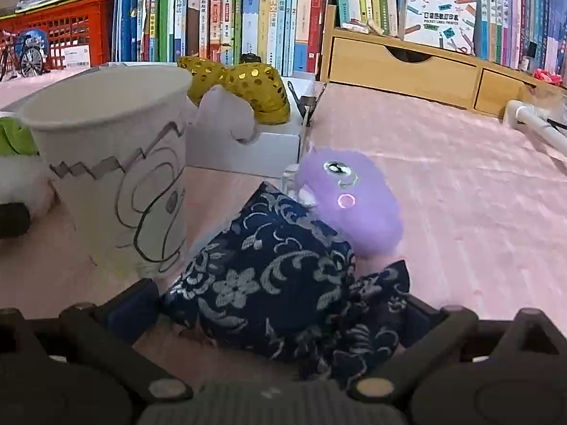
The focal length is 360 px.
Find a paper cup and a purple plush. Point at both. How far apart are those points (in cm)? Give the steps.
Paper cup: pixel (109, 129), depth ≈ 10.8 cm
Purple plush: pixel (354, 198), depth ≈ 17.7 cm
Gap in the image plane ≈ 9.8 cm
Depth gap = 17.7 − 10.8 = 6.9 cm
Total distance = √(gap in the image plane² + depth gap²) = √(9.8² + 6.9²) = 12.0 cm
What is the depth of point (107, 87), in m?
0.154
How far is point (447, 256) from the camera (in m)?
0.193
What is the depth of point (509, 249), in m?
0.201
